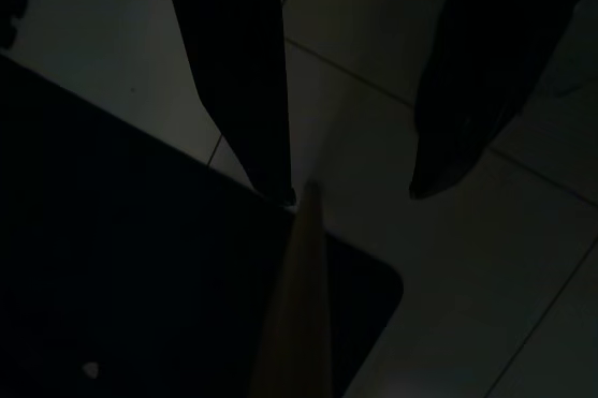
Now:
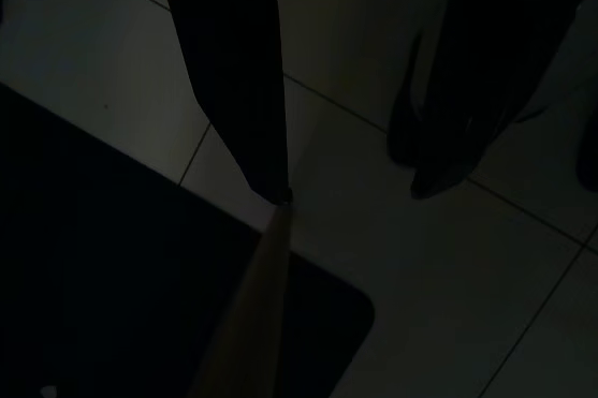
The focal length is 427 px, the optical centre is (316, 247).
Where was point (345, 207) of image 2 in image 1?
[372, 184]
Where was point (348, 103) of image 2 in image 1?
[374, 79]
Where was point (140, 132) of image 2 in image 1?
[167, 115]
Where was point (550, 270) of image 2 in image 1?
[578, 242]
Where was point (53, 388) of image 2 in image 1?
[94, 365]
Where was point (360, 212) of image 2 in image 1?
[387, 189]
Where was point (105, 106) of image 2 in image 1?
[132, 90]
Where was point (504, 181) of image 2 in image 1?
[532, 154]
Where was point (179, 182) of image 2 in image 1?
[208, 163]
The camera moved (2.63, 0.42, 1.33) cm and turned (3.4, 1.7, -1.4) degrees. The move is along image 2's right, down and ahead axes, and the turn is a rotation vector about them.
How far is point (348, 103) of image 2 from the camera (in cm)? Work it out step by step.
Same point in image 1: (374, 79)
Lens distortion: small
Without the rotation = (374, 79) rotated by (-3.4, -1.7, 1.4) degrees = (364, 109)
Disparity in x = 364 - 348 = 16 px
Pixels from centre = 364 - 316 = 48 px
Depth = (focal length × move right - pixels from centre × move ahead) / disparity = (427 × 2.63 - 48 × 1.33) / 16 = (1123.01 - 63.84) / 16 = 1059.17 / 16 = 66.2 cm
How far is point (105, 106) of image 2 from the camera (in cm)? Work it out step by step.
Same point in image 1: (132, 90)
Lens distortion: small
Without the rotation = (132, 90) rotated by (-3.4, -1.7, 1.4) degrees = (124, 112)
Disparity in x = 124 - 105 = 19 px
Pixels from centre = 124 - 316 = -192 px
Depth = (focal length × move right - pixels from centre × move ahead) / disparity = (427 × 2.63 - (-192) × 1.33) / 19 = (1123.01 - (-255.36)) / 19 = 1378.37 / 19 = 72.5 cm
